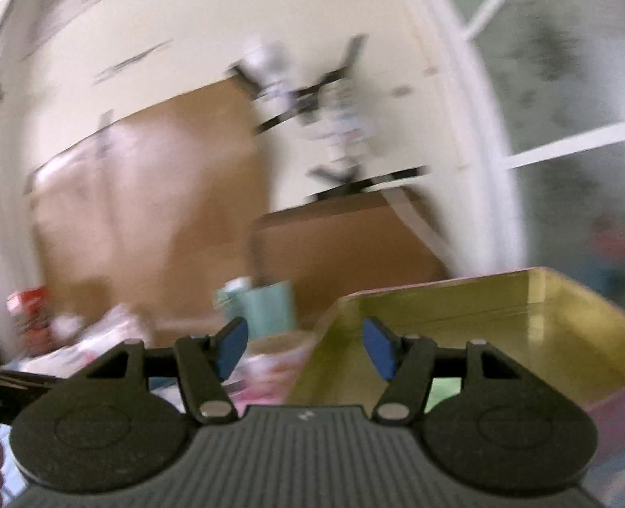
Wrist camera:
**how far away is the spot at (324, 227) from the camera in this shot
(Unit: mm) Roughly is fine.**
It's about 544 mm away.

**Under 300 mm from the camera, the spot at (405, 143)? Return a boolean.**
false

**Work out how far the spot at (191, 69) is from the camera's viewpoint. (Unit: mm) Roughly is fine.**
553 mm or so.

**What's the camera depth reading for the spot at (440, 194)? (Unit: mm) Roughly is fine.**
About 556 mm.

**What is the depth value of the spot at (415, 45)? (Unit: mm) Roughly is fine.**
525 mm from the camera.

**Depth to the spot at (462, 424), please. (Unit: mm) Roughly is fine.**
48 mm from the camera.

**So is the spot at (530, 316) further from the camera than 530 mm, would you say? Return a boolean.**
false

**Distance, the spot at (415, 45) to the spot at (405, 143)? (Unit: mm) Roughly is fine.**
Close to 251 mm.

